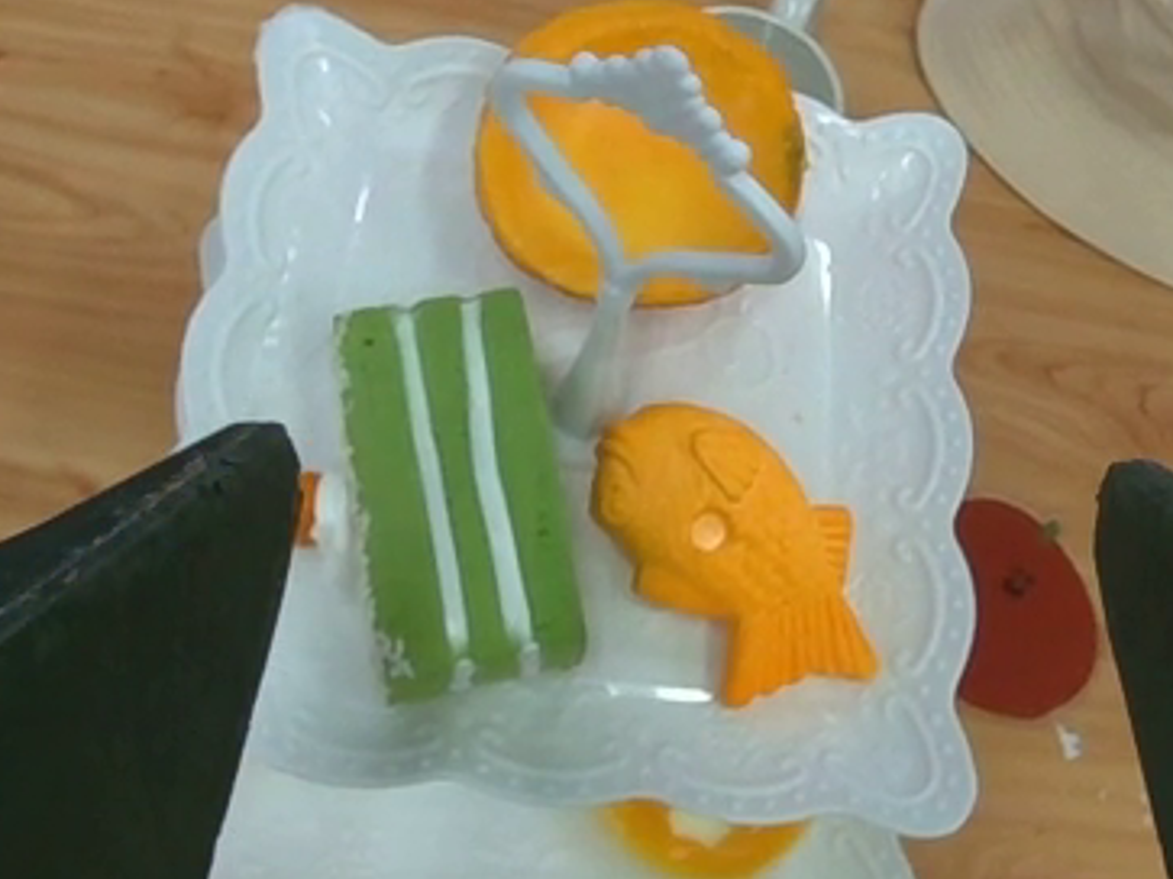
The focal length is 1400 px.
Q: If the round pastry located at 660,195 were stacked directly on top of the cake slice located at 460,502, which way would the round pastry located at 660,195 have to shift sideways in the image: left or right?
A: left
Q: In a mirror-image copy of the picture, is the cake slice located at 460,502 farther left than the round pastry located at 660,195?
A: no
